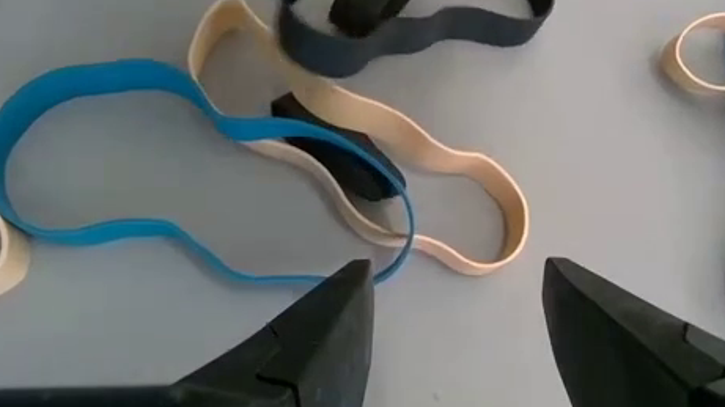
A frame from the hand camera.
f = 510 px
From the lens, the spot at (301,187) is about 200 mm away.
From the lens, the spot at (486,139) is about 220 mm away.
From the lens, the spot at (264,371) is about 64 mm away.
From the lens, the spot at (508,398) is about 186 mm away.
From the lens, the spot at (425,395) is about 182 mm away.
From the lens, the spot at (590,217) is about 215 mm away.
